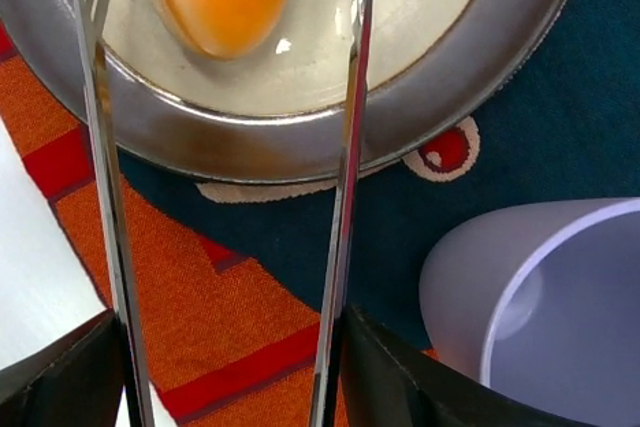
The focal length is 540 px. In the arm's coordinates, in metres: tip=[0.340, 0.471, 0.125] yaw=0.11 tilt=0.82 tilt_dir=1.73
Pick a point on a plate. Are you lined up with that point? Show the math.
Plate: pixel (460, 18)
Going straight down, the gripper lands at: (249, 280)
Offset right in the image ≈ 0.078 m
Offset up in the image ≈ 0.098 m
Image right, in the arm's axes = (cos(yaw), sin(yaw)) = (cos(0.11), sin(0.11)) = (0.994, 0.110)
Image up, in the arm's axes = (-sin(yaw), cos(yaw)) = (-0.110, 0.994)
Move = offset right * image right + offset up * image up = 0.078 * (0.994, 0.110) + 0.098 * (-0.110, 0.994) = (0.067, 0.106) m
New position = tip + move = (0.340, 0.471) + (0.067, 0.106) = (0.407, 0.577) m
Length of the move = sqrt(0.067^2 + 0.106^2) = 0.125 m
Lined up (within 0.02 m)? 0.125 >= 0.02, so no
